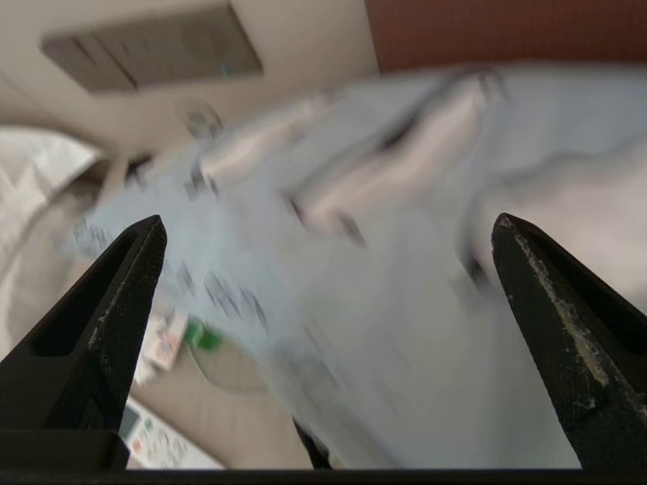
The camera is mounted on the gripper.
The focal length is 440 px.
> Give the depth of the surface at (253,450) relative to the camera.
Roughly 44.5 centimetres.
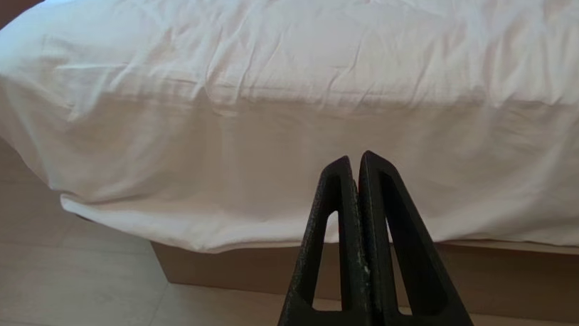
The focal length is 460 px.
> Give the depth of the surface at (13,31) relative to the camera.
Roughly 69.2 centimetres.
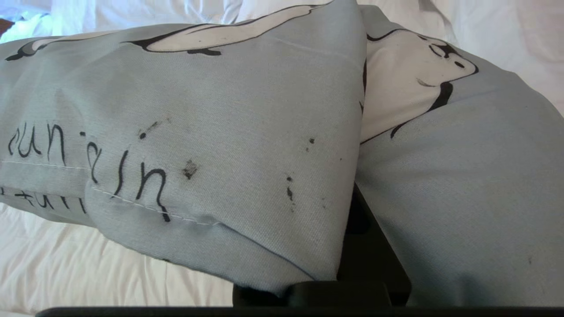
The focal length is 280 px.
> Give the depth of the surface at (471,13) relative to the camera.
Roughly 55.6 centimetres.
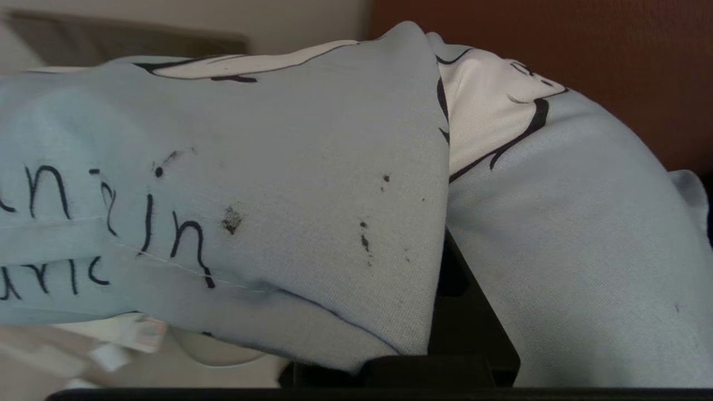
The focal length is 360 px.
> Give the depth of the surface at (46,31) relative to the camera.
Roughly 41.3 centimetres.
